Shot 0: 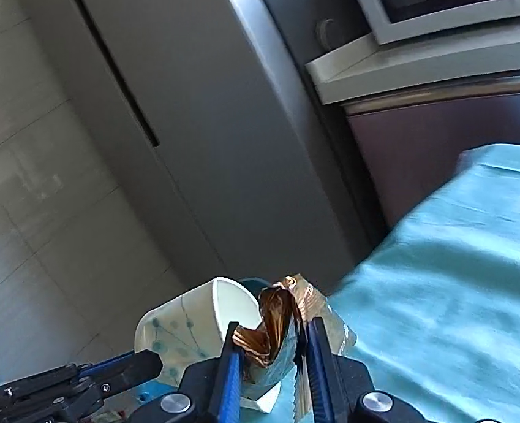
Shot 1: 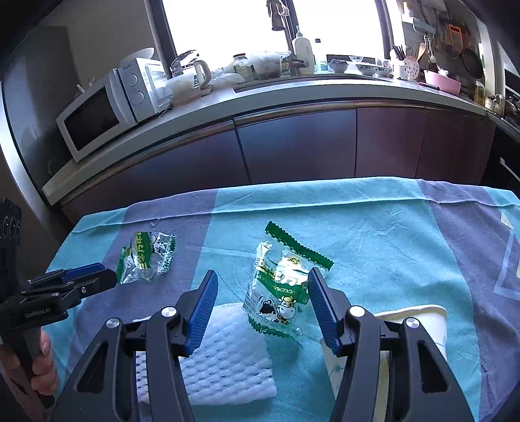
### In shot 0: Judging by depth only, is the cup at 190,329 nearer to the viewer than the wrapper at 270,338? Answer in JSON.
{"answer": false}

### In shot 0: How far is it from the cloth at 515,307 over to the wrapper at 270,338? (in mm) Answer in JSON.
{"answer_mm": 173}

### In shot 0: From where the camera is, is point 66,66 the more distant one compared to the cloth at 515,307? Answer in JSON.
{"answer": true}

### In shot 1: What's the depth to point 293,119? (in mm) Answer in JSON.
{"answer_mm": 453}

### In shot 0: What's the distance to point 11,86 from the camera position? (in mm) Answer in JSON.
{"answer_mm": 1122}

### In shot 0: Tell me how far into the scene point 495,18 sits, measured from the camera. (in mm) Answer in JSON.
{"answer_mm": 530}

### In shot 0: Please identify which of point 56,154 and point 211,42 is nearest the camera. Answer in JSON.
{"answer": "point 211,42"}

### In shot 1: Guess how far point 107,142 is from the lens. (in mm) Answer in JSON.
{"answer_mm": 562}

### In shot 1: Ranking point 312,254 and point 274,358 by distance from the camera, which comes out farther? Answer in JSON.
{"answer": "point 312,254"}

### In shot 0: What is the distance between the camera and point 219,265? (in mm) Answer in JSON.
{"answer_mm": 1220}

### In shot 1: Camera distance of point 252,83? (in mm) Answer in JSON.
{"answer_mm": 729}

